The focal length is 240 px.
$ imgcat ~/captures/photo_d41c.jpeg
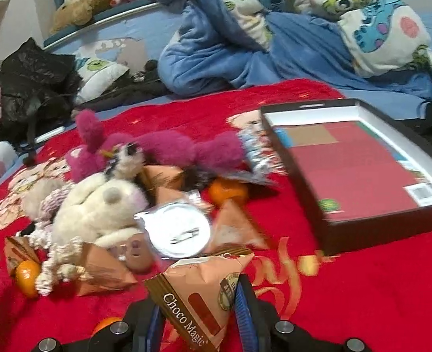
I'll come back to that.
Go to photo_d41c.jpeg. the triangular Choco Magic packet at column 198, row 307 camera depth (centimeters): 9.1
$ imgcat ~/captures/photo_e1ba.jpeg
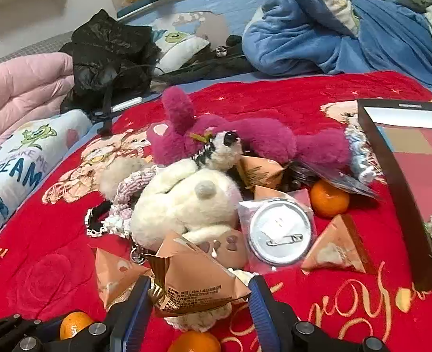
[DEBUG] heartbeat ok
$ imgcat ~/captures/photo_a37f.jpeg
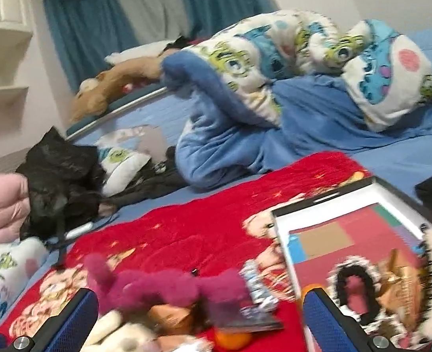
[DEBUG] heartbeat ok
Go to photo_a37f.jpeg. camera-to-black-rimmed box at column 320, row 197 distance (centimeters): 39.6
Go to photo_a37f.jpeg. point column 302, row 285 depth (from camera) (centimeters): 25.8
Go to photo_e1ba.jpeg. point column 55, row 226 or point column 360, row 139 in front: point column 360, row 139
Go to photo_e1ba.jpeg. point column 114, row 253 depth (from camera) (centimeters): 23.9
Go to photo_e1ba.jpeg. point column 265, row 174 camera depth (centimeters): 22.3
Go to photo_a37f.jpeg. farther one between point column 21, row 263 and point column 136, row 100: point column 136, row 100
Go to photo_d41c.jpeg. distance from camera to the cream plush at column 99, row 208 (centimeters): 21.2
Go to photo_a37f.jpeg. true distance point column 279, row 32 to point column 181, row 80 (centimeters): 47.5
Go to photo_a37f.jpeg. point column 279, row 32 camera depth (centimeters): 89.6
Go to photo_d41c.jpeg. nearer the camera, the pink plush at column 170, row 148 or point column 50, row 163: pink plush at column 170, row 148
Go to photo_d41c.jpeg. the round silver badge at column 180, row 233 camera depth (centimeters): 21.0
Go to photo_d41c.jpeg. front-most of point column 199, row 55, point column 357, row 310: point column 357, row 310
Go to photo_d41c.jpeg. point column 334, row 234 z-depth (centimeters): 16.4
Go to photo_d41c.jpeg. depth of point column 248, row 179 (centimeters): 23.8
